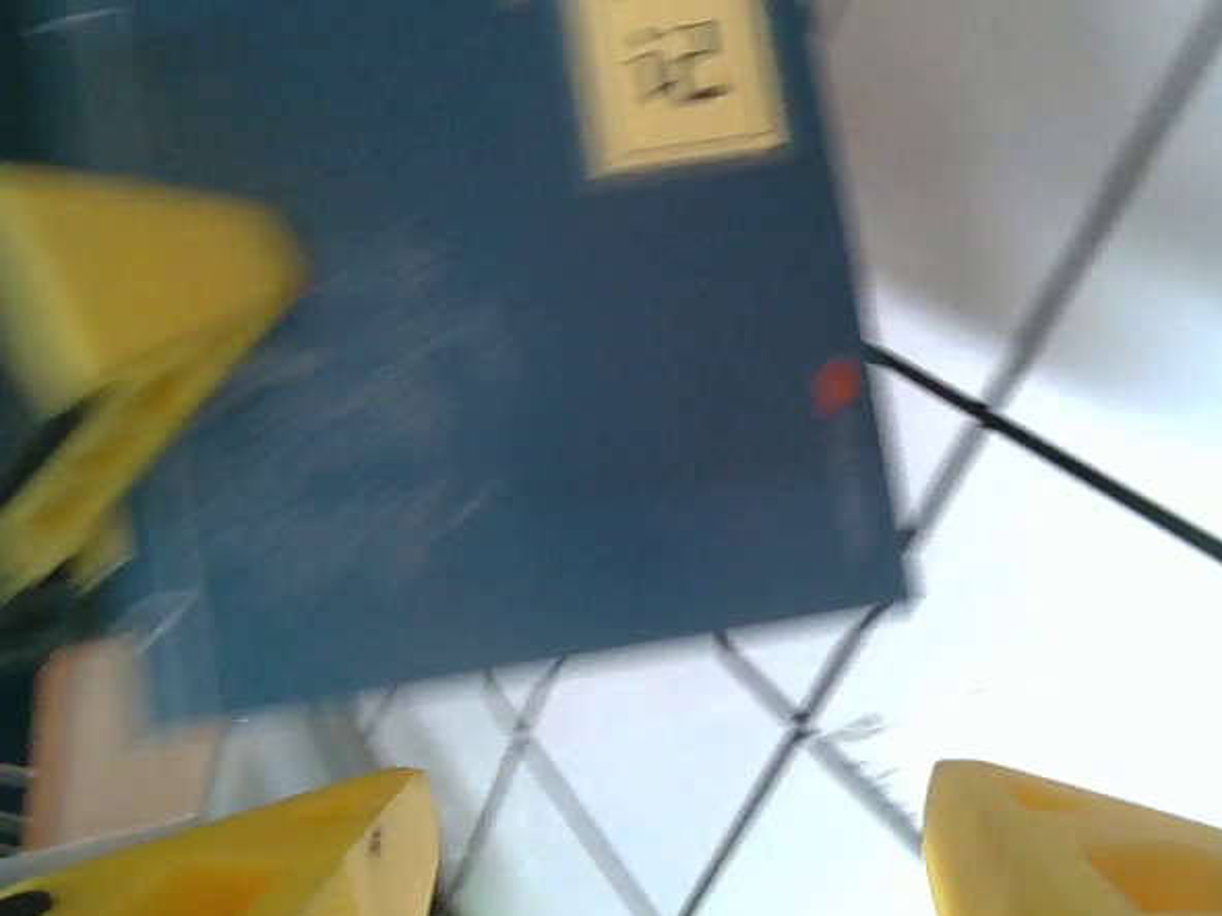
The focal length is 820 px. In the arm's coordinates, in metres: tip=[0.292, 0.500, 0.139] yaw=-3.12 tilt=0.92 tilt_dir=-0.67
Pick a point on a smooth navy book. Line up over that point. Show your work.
Smooth navy book: pixel (559, 412)
Spot straight below the gripper: (1075, 682)
Error right in the image ≈ -0.035 m
Error up in the image ≈ 0.052 m
Image right, in the arm's axes = (cos(yaw), sin(yaw)) = (cos(-3.12), sin(-3.12)) = (-1.000, -0.022)
Image up, in the arm's axes = (-sin(yaw), cos(yaw)) = (0.022, -1.000)
Move = error right * image right + error up * image up = -0.035 * (-1.000, -0.022) + 0.052 * (0.022, -1.000) = (0.036, -0.051) m
New position = tip + move = (0.292, 0.500) + (0.036, -0.051) = (0.328, 0.449) m
Distance to move = sqrt(0.036^2 + (-0.051)^2) = 0.062 m
Already lined up (within 0.02 m)? 0.062 >= 0.02, so no
